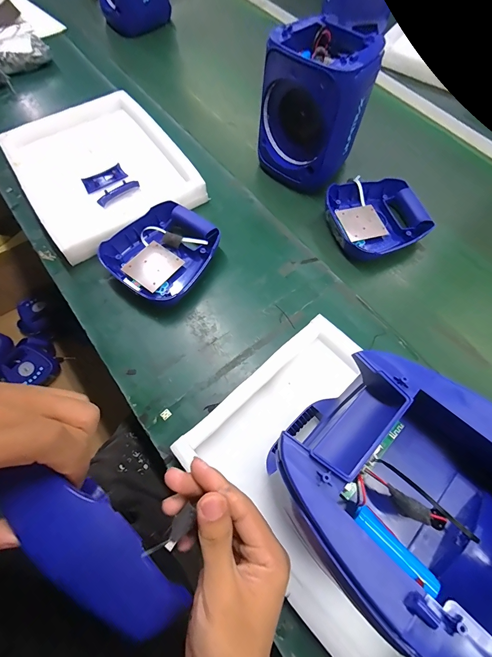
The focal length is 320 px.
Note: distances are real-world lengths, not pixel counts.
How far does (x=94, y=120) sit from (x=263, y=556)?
2.753 ft

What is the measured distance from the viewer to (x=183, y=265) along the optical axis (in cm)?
55.5

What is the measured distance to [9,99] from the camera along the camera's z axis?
771mm

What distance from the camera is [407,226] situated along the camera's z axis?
0.613 metres

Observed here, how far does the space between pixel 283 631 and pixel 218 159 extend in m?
0.770

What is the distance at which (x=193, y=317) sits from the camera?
0.524m

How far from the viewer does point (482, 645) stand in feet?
0.584

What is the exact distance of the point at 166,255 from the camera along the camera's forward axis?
1.788 ft

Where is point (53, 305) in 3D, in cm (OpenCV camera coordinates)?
(-74.9, -8.9, 123.6)

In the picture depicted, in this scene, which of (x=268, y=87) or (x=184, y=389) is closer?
(x=184, y=389)

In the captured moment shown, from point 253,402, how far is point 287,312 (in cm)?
16.5

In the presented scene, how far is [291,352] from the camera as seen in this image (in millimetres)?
468

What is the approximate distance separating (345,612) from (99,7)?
1522 millimetres

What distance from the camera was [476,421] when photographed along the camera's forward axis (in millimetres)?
236

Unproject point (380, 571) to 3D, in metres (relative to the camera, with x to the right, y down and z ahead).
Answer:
(0.086, 0.155, 0.203)

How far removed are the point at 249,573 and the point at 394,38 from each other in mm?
1267

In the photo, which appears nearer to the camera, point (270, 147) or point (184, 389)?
point (184, 389)

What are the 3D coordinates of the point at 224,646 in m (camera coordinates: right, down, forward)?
(-0.014, 0.208, 0.208)

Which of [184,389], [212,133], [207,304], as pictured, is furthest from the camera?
[212,133]

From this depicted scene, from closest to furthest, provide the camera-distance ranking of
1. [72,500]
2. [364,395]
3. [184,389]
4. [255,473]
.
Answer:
[72,500], [364,395], [255,473], [184,389]

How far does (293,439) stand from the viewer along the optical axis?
0.233 meters

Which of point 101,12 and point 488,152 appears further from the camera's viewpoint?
point 101,12

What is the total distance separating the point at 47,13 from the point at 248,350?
1.409 meters
